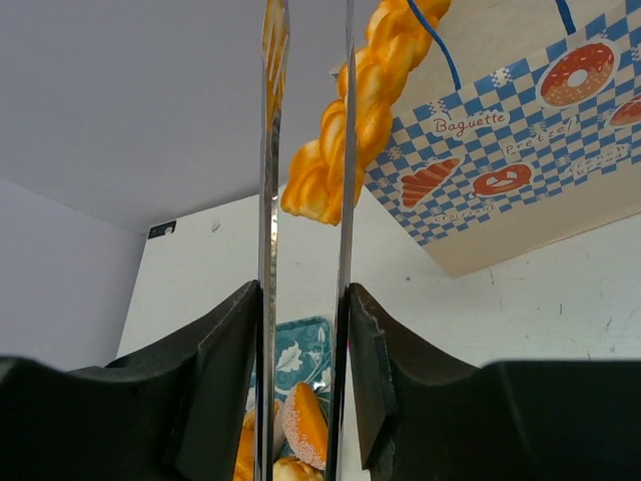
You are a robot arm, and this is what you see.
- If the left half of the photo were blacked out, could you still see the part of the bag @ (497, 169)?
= yes
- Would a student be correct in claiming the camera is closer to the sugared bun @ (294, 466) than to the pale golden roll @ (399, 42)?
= no
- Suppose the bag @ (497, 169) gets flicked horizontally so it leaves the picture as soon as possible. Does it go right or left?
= right
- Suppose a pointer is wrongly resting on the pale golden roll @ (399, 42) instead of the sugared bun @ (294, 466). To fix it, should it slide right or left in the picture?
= left
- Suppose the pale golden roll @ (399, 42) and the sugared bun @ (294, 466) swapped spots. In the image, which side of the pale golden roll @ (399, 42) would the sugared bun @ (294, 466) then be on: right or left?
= right
